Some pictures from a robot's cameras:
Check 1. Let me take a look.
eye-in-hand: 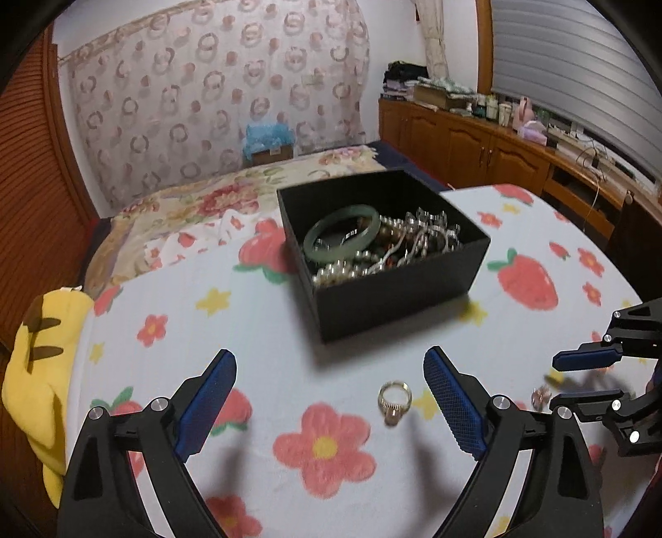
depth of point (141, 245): 71.3 centimetres
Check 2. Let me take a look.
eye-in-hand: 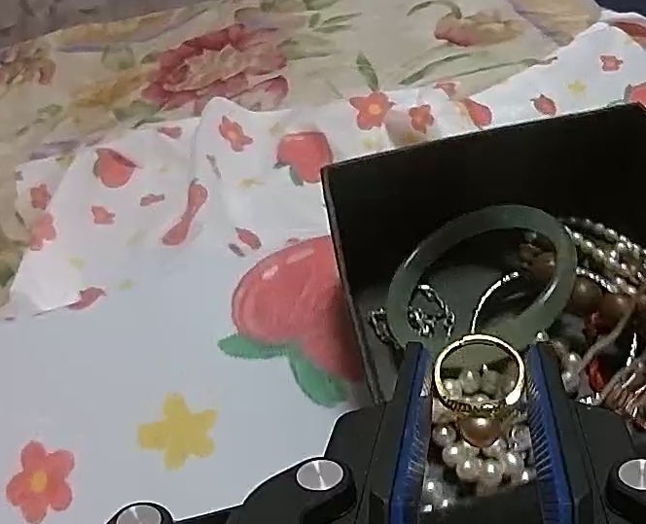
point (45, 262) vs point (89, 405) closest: point (89, 405)
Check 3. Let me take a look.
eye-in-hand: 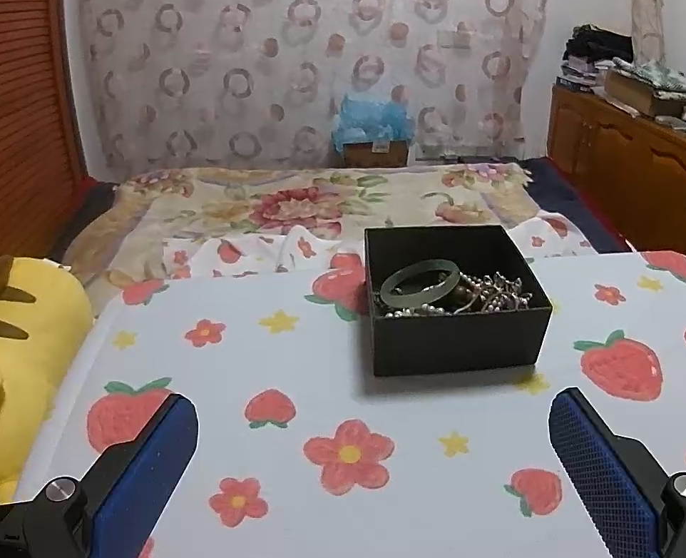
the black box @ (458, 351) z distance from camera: 30.2 centimetres
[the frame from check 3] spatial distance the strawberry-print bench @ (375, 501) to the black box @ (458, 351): 12.3 centimetres
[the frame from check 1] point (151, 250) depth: 66.6 centimetres
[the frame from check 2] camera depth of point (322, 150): 73.1 centimetres
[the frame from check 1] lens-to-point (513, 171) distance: 98.6 centimetres
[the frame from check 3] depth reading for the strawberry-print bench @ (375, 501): 23.3 centimetres
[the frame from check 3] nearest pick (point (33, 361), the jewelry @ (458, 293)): the jewelry @ (458, 293)
